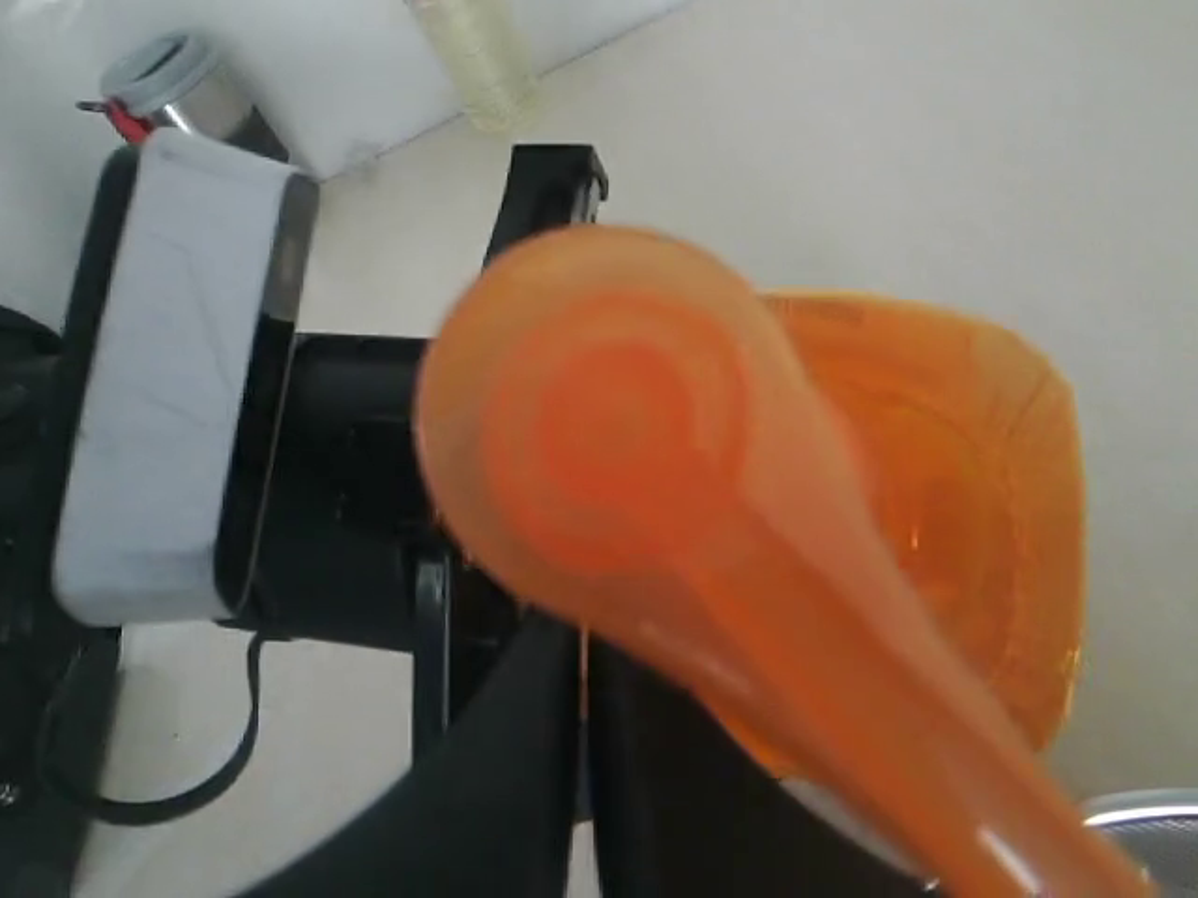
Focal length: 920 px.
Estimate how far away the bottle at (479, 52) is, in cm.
68.7
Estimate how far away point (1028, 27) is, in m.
0.594
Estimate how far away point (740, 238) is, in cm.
54.3
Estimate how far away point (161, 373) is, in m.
0.133
